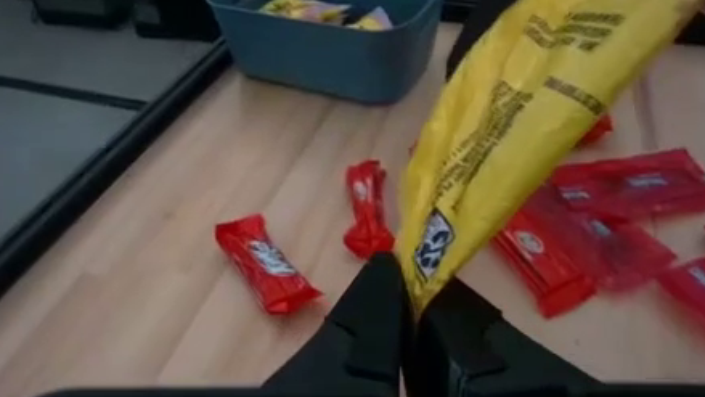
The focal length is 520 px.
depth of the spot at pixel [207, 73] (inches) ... 20
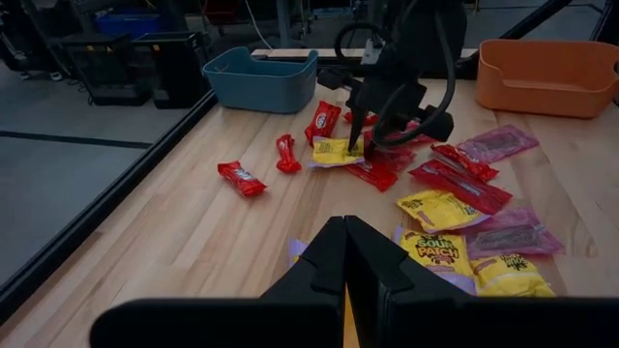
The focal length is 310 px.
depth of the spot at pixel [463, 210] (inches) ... 14
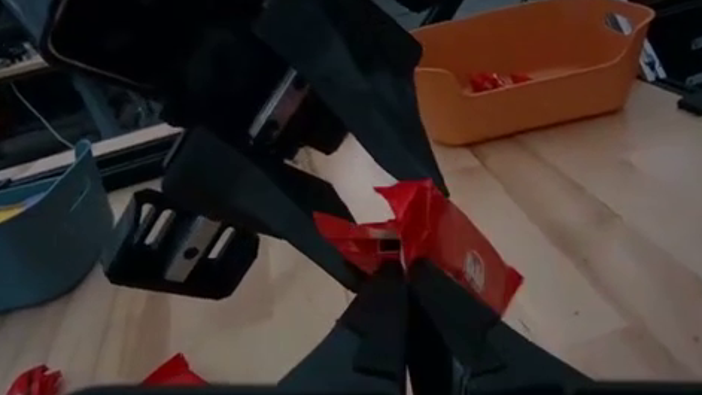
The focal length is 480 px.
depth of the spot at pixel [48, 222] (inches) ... 14
